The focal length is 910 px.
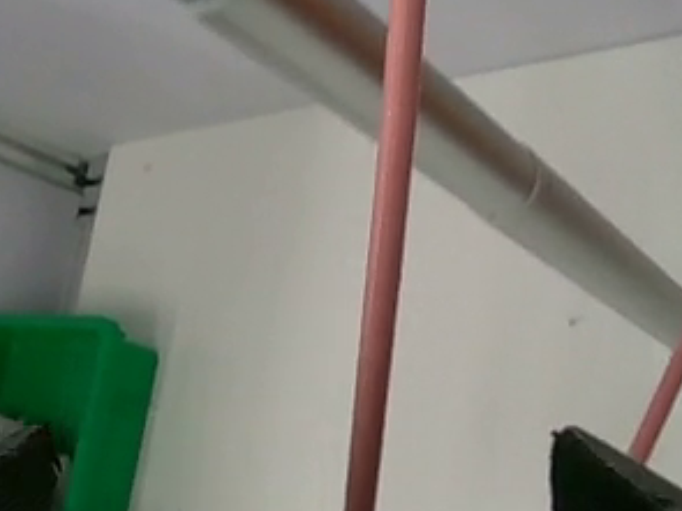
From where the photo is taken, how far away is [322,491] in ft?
1.89

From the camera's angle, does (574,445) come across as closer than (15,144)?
Yes

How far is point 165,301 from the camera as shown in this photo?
0.73 meters

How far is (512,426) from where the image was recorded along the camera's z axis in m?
0.51

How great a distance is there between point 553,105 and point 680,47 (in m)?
0.08

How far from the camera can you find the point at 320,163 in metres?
0.67

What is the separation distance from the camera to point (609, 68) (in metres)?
0.54

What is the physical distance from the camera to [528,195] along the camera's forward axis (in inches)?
9.83

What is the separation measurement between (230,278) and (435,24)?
0.836 ft

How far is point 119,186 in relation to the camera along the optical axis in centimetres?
82.1

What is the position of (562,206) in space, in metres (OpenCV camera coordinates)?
(0.064, -0.014, 0.265)

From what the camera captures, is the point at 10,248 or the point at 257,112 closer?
the point at 257,112

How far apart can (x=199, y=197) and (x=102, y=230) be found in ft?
0.42

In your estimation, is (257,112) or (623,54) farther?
(257,112)

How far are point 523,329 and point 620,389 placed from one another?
6.9 centimetres

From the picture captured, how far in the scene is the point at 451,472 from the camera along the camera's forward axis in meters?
0.52

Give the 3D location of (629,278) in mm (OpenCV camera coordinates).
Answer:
(99, 8, 313)

